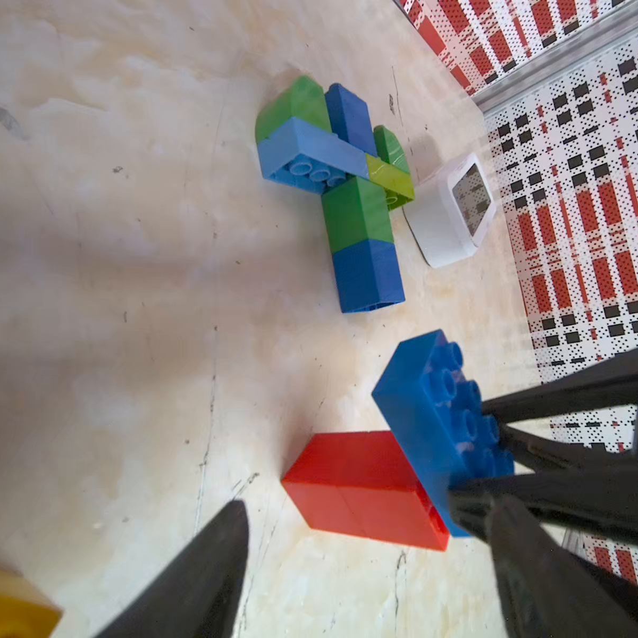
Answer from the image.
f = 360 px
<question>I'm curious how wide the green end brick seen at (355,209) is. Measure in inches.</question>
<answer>1.7 in.</answer>
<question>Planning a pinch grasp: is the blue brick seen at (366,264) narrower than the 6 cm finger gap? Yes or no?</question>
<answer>Yes.</answer>
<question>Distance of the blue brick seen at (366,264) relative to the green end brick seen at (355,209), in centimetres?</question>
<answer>3.4 cm.</answer>
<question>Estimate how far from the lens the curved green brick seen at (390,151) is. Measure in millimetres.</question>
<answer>271 mm.</answer>
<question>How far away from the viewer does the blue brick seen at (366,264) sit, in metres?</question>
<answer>0.224 m.</answer>
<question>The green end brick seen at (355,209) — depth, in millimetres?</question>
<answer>227 mm.</answer>
